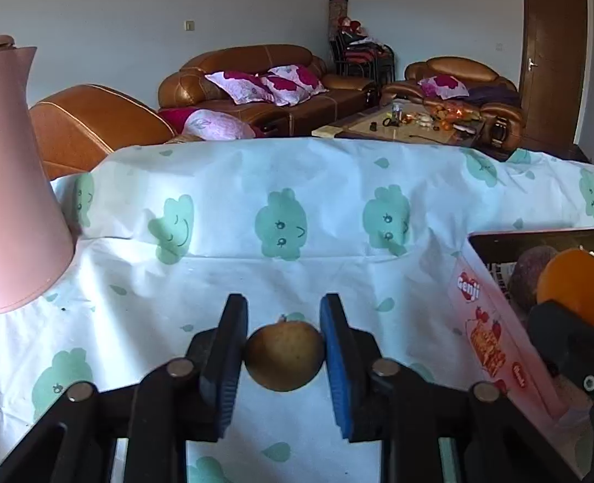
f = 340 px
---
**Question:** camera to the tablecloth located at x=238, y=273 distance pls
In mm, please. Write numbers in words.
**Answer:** two hundred fifty-seven millimetres

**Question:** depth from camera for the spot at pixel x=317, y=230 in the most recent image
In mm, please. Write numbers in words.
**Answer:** two hundred eighty-nine millimetres

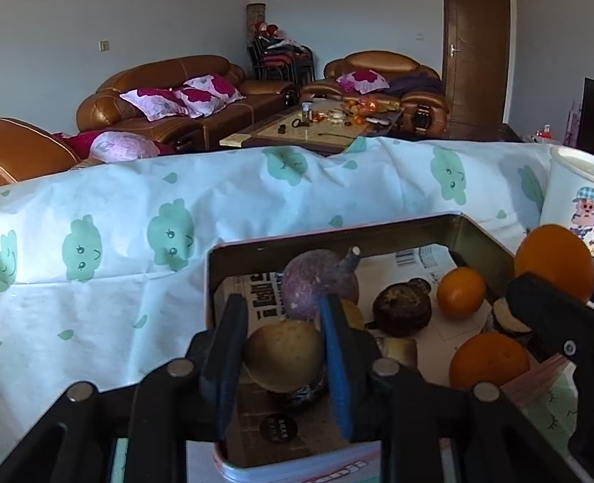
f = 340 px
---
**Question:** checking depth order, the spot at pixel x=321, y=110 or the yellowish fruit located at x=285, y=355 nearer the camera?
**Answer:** the yellowish fruit located at x=285, y=355

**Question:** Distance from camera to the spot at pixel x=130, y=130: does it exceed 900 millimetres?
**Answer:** yes

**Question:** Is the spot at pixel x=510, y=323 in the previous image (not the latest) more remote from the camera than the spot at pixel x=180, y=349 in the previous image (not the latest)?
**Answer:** no

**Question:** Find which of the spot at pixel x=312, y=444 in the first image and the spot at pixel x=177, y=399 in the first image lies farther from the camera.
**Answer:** the spot at pixel x=312, y=444 in the first image

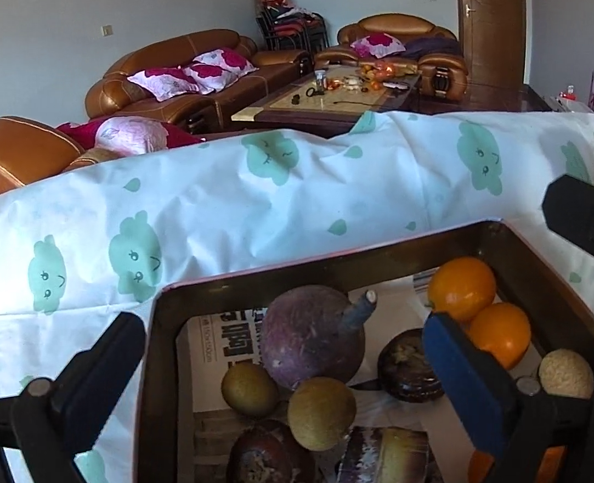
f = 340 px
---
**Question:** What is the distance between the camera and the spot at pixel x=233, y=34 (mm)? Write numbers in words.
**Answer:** three thousand eighty-five millimetres

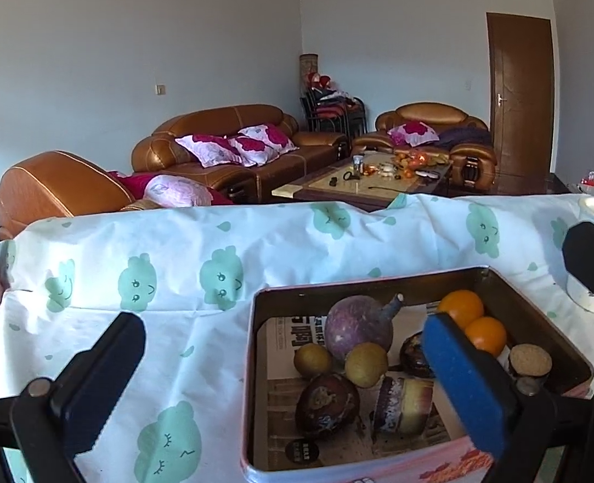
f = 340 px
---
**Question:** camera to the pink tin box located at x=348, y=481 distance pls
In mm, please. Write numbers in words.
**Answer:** one hundred seventeen millimetres

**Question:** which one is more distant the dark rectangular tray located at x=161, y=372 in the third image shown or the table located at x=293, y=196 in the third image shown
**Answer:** the table

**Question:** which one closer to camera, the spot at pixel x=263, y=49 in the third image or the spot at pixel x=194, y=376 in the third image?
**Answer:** the spot at pixel x=194, y=376 in the third image

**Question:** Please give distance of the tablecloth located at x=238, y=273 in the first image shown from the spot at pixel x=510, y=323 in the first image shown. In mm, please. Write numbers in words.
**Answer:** one hundred ninety-four millimetres

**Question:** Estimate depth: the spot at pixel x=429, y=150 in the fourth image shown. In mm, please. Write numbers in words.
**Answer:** three thousand fourteen millimetres

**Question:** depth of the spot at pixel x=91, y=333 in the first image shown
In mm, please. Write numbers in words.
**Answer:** one hundred eighty-nine millimetres

